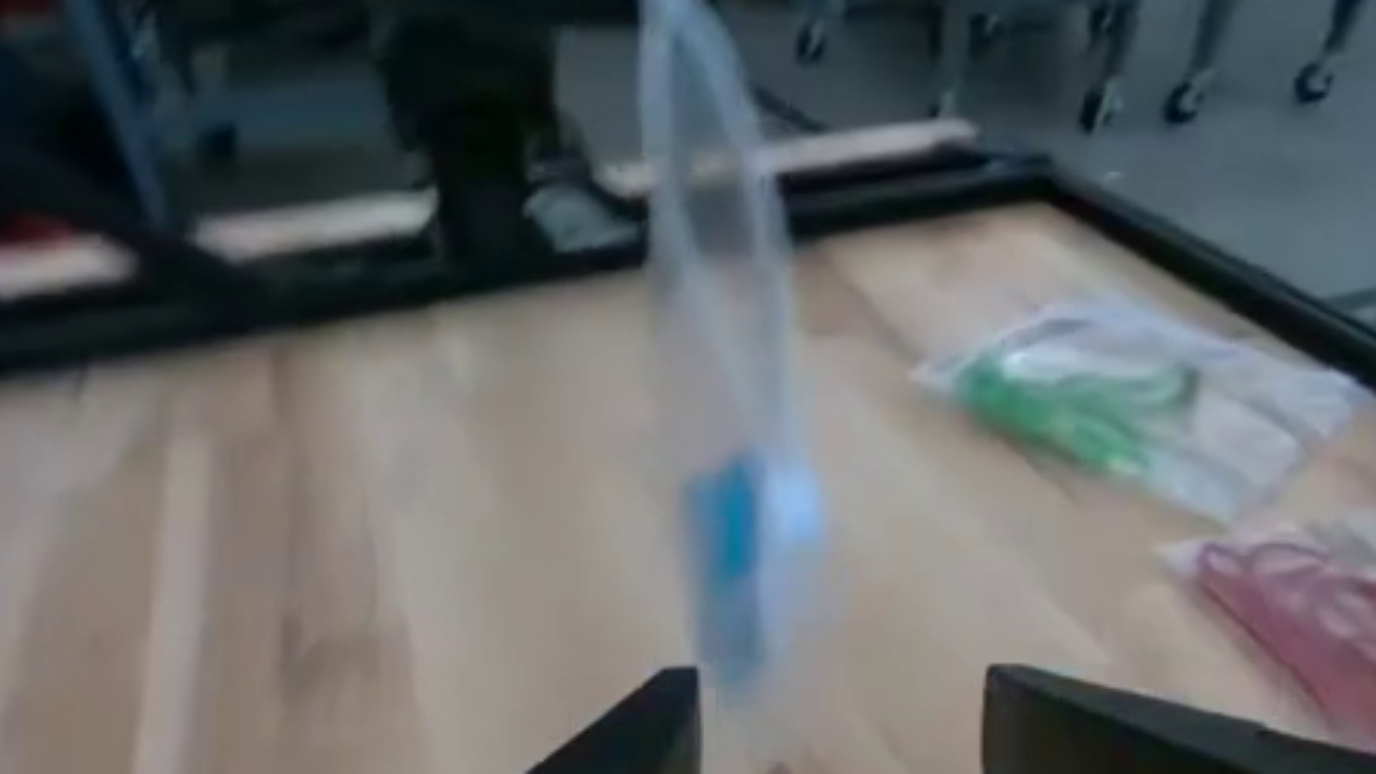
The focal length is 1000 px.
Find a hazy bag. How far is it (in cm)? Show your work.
Location: (1165, 406)
Opposite edges: (980, 347), (1306, 456)
Size in the image = √((1306 - 980)² + (456 - 347)²) = 344 px
Actual size ≈ 15.7 cm
Distance = focal length · actual size / size in the image = 1000 · 15.7 / 344 = 45.6 cm
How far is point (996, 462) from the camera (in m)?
0.432
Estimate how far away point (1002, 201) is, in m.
0.667
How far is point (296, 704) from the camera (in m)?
0.328
